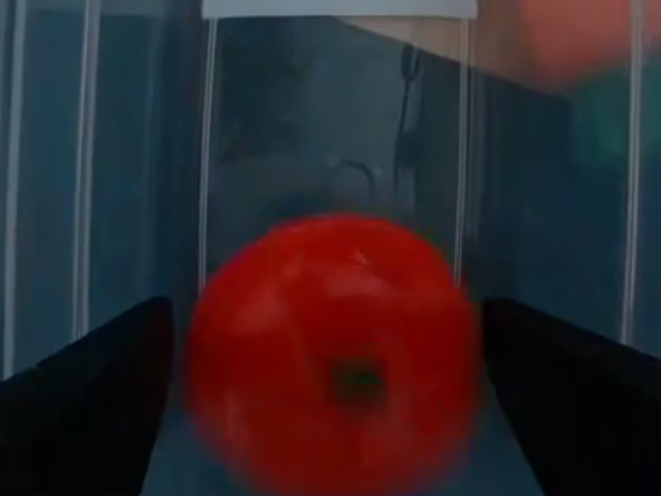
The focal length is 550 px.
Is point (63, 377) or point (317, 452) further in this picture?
point (317, 452)

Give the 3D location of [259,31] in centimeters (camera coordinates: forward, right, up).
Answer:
(16.4, -2.2, 6.6)

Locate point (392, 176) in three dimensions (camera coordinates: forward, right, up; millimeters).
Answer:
(166, 18, 21)

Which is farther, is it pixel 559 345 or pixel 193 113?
pixel 193 113

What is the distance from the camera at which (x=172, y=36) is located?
15.5 centimetres

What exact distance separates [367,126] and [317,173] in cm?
2.0

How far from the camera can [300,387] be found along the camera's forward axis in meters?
0.10

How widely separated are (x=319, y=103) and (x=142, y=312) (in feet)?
0.31

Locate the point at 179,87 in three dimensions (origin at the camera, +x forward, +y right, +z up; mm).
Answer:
(156, -44, 47)

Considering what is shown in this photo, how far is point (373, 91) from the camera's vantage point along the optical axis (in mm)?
167

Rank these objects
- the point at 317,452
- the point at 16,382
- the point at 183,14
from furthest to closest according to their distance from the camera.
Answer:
the point at 183,14
the point at 317,452
the point at 16,382

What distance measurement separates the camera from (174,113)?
154mm

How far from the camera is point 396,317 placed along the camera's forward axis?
102 millimetres

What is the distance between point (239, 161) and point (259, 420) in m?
0.09

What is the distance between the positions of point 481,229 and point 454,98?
0.132ft

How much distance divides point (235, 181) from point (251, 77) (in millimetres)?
32

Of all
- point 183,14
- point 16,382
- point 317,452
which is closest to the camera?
point 16,382

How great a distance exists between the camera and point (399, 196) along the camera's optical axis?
0.17 meters

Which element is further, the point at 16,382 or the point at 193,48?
the point at 193,48

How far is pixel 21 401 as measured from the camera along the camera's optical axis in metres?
0.06

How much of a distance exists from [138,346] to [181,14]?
11.4 cm

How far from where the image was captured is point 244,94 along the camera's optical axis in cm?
16.3

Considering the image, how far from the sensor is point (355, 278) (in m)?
0.10
